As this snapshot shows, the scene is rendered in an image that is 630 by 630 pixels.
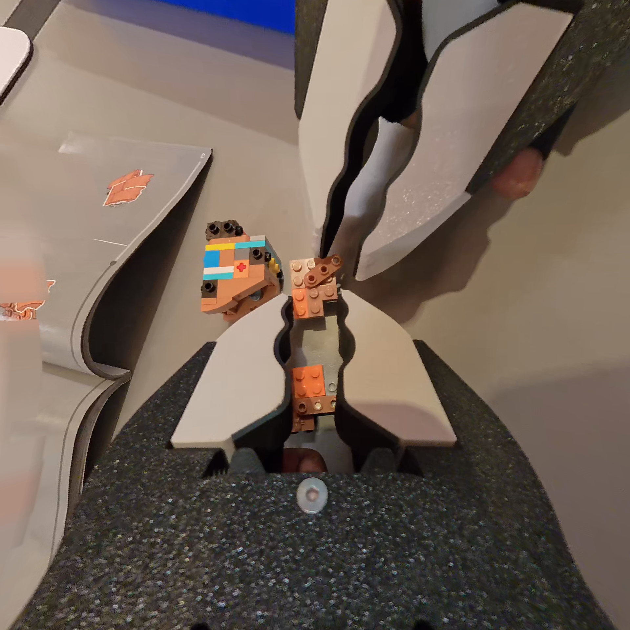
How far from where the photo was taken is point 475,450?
0.061 metres

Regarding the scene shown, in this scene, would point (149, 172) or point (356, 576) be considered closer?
point (356, 576)

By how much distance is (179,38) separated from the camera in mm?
222

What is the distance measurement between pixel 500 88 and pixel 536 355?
124 millimetres

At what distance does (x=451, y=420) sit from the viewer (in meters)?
0.068

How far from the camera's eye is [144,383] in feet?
0.531

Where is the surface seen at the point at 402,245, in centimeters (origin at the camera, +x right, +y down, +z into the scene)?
(3.5, -2.8, 10.6)

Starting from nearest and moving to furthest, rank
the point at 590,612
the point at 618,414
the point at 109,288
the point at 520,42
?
the point at 590,612 → the point at 520,42 → the point at 618,414 → the point at 109,288

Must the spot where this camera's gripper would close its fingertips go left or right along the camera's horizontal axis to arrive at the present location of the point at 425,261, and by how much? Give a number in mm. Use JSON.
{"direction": "right", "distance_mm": 66}

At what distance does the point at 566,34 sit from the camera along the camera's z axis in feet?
0.207

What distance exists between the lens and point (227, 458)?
0.064 meters

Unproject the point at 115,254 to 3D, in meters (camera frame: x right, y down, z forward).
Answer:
(-0.110, -0.034, 0.146)

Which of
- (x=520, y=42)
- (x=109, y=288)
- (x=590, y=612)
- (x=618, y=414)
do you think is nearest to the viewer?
(x=590, y=612)

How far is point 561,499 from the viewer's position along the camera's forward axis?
12.4cm

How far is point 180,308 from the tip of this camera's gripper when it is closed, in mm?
90

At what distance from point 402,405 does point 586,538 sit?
5.29 inches

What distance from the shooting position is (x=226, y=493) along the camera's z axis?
50mm

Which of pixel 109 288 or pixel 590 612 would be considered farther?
pixel 109 288

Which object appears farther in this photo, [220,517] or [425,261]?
[425,261]

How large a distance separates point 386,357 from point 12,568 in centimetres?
23.1

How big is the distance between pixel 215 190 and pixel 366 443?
0.187 metres

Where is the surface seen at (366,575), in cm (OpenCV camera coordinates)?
(0.8, 4.0, 4.1)

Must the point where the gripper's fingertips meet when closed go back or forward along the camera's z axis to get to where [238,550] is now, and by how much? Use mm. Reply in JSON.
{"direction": "back", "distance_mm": 101}

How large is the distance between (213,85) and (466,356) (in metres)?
0.265

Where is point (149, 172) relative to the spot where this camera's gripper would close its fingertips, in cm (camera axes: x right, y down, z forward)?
(-11.6, -9.1, 4.1)

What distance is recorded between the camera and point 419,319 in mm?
150

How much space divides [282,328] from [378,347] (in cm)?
3.6
